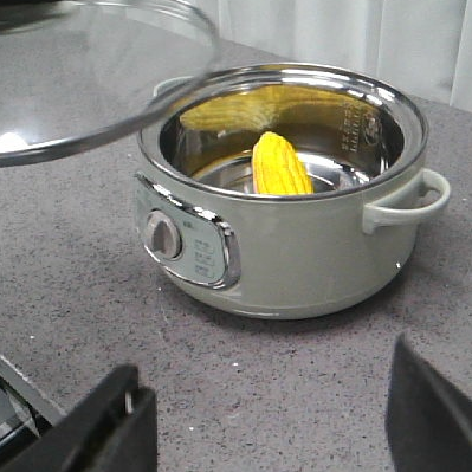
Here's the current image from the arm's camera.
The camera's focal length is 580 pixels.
please estimate depth for the corn at pixel column 279, row 174
(Unit: mm) No need to be exact.
=> about 495 mm
please estimate depth for the pot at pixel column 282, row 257
(Unit: mm) No need to be exact.
=> about 416 mm
left or right for the pot
=> right
State the lateral offset of the corn at pixel column 279, row 174 with respect to the gripper tips. (Unit: mm) No need to be exact.
=> right: 14 mm
